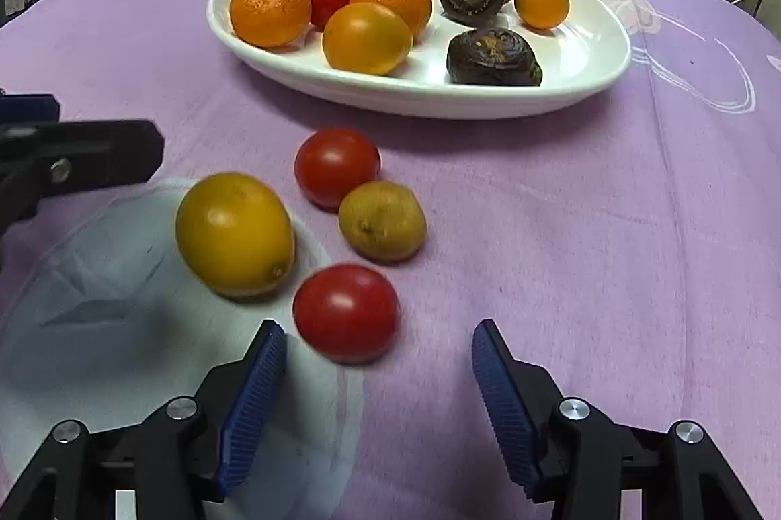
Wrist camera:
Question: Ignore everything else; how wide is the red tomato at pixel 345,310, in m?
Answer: 0.030 m.

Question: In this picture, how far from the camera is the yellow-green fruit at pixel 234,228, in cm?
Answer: 11.5 cm.

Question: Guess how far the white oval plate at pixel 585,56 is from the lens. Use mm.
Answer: 216 mm.

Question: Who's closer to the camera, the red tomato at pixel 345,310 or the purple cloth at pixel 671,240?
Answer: The red tomato.

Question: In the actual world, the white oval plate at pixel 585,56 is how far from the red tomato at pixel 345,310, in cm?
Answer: 21.3 cm.

